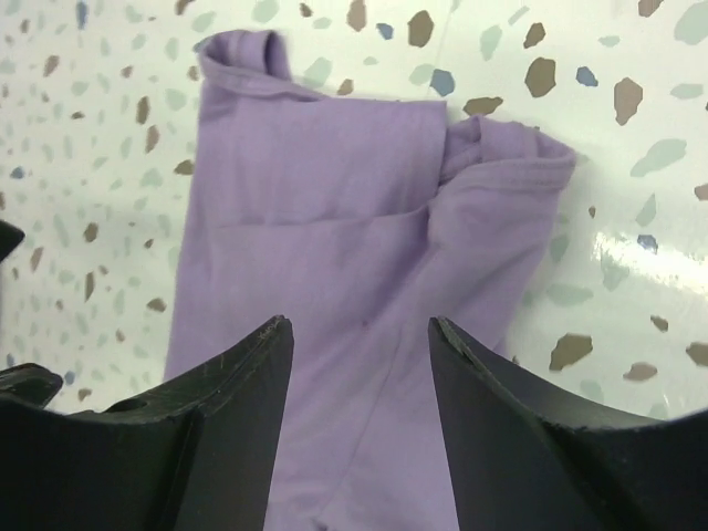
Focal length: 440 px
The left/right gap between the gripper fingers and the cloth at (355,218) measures 0.3 cm to the left.
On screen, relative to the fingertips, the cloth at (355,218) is higher.
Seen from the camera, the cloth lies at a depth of 24.3 cm.
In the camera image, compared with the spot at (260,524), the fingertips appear higher.
